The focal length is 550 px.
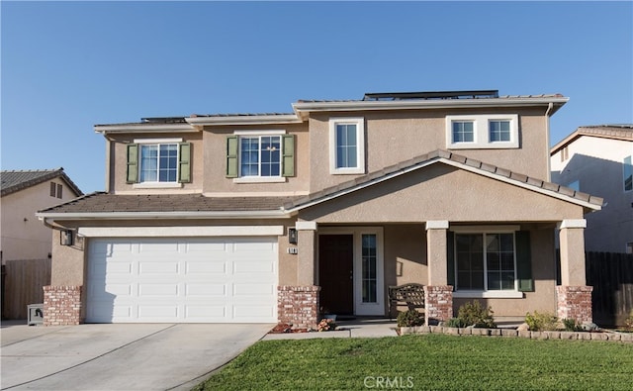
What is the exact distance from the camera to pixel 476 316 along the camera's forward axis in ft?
38.3

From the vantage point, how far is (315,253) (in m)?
13.1

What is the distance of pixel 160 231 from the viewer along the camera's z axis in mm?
14328

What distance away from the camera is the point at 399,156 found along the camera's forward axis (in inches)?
582

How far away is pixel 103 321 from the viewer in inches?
566

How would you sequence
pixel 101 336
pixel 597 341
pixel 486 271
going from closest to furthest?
pixel 597 341, pixel 101 336, pixel 486 271

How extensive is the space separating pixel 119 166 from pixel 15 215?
6286 mm

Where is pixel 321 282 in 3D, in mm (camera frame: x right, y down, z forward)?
(152, 2430, 15234)

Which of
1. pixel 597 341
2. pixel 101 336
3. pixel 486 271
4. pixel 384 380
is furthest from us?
pixel 486 271

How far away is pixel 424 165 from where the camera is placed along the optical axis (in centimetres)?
1265

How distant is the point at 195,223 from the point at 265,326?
3.23 meters

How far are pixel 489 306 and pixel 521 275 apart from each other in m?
1.17

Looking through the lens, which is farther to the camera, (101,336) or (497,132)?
(497,132)

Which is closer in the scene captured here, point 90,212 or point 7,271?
point 90,212

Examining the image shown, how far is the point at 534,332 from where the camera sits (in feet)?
35.8

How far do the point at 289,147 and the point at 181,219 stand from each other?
360 centimetres

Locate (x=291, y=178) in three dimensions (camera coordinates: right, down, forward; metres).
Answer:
(-0.71, -0.47, 15.40)

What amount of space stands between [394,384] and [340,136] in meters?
8.52

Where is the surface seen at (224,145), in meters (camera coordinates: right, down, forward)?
(-2.67, -1.45, 15.73)

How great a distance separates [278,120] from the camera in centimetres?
1555

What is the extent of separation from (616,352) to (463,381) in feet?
11.6

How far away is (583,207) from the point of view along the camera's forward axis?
12406 millimetres

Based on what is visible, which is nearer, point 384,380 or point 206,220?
point 384,380
